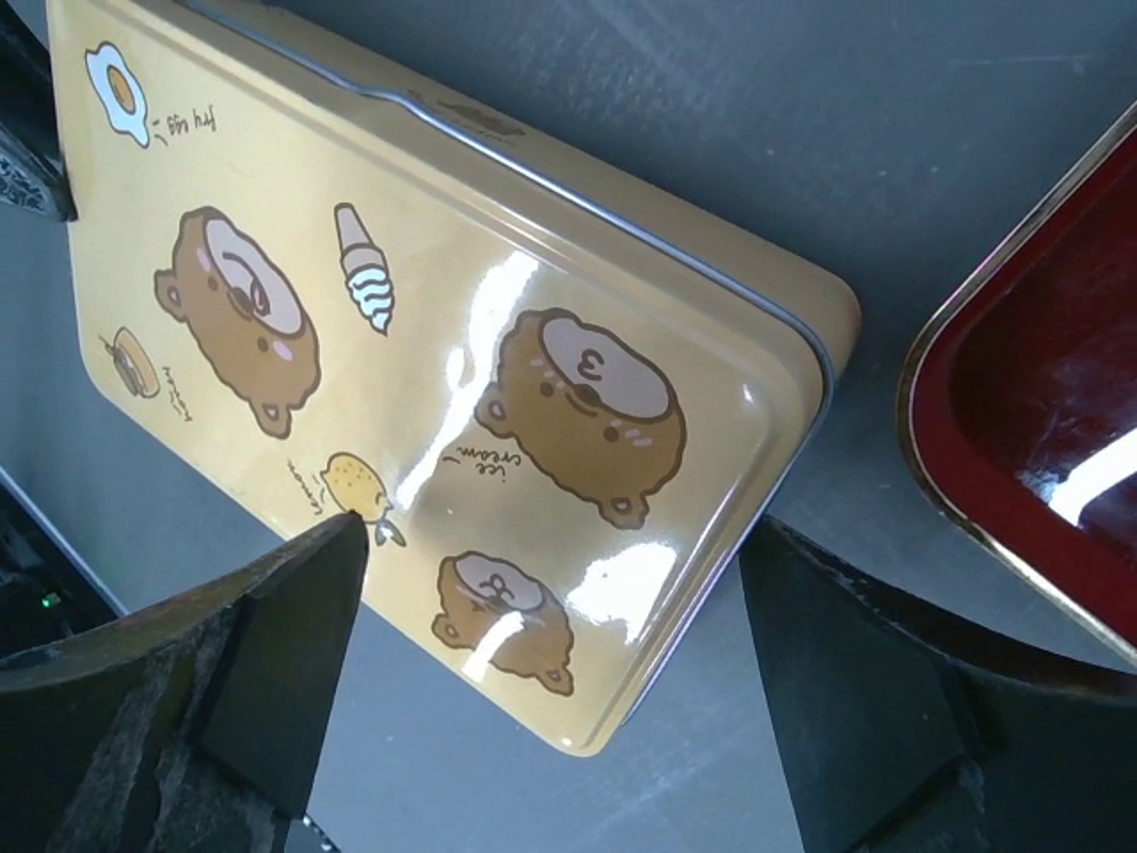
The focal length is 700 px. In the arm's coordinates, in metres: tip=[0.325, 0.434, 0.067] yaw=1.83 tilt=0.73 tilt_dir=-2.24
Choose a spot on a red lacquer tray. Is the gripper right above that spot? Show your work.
Red lacquer tray: at (1020, 374)
Spot straight below the gripper: (550, 526)
Gap right in the image ≈ 0.083 m
Gap up in the image ≈ 0.035 m
Image right, in the arm's axes = (cos(yaw), sin(yaw)) = (cos(1.83), sin(1.83)) = (-0.256, 0.967)
Image up, in the arm's axes = (-sin(yaw), cos(yaw)) = (-0.967, -0.256)
Move = gap right × image right + gap up × image up = 0.083 × (-0.256, 0.967) + 0.035 × (-0.967, -0.256) = (-0.055, 0.071) m
Goal = tip + move = (0.325, 0.434) + (-0.055, 0.071) = (0.270, 0.505) m
Distance to move = √((-0.055)² + 0.071²) = 0.090 m
Lined up (within 0.02 m)? 0.090 ≥ 0.02, so no
